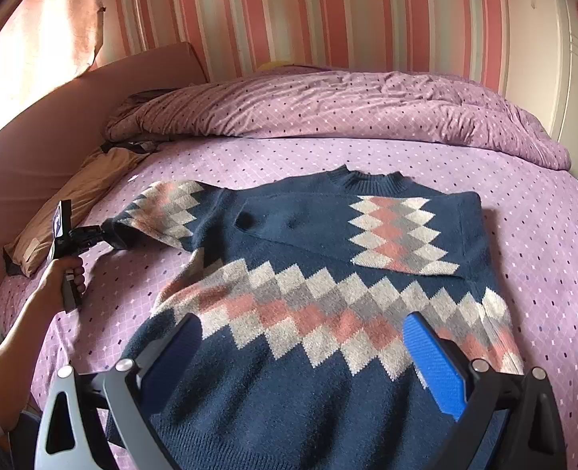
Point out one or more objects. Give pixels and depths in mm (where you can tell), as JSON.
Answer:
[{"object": "navy sweater", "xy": [301, 378], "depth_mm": 226}, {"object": "bunched purple dotted duvet", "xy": [339, 102], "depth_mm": 666}, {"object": "tan pillow", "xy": [80, 195]}, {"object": "brown headboard", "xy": [41, 139]}, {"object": "purple bed sheet", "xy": [540, 227]}, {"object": "white wardrobe", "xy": [559, 78]}]

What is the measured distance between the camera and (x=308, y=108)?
2.237ft

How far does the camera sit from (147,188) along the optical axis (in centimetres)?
49.4

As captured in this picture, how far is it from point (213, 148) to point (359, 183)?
0.522 m

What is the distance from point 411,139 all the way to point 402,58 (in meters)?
1.008

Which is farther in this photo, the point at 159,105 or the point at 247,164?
the point at 159,105

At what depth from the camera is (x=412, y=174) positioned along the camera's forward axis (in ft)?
1.666

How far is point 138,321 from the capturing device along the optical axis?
31.5 centimetres

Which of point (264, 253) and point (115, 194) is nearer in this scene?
point (264, 253)

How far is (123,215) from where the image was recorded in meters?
0.400

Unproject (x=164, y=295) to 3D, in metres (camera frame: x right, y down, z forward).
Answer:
(-0.178, 0.084, 0.310)

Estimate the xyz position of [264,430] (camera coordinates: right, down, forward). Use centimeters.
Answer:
(-2.7, 19.5, 18.8)

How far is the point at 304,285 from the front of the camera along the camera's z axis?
32.6 cm

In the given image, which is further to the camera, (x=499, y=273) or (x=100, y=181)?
(x=100, y=181)

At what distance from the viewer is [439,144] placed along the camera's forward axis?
2.052 ft

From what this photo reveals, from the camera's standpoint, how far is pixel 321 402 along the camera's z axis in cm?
20.2

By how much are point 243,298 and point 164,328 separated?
115 millimetres

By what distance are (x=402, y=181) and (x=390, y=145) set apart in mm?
226
